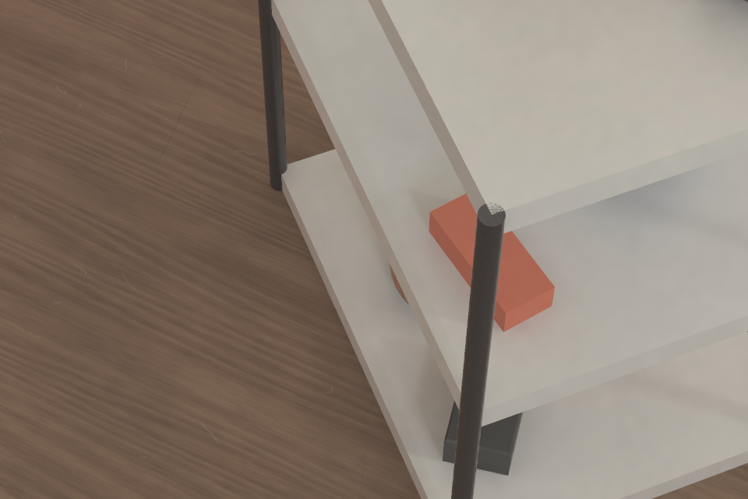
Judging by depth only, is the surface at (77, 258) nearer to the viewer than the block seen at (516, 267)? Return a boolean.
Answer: false
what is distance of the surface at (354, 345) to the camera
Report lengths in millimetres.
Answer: roughly 962 millimetres
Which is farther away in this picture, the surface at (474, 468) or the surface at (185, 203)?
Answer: the surface at (185, 203)
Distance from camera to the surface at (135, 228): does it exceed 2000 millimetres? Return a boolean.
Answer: false
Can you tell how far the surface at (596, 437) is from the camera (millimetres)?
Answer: roughly 927 millimetres
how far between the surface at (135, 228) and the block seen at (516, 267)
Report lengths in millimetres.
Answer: roughly 279 millimetres
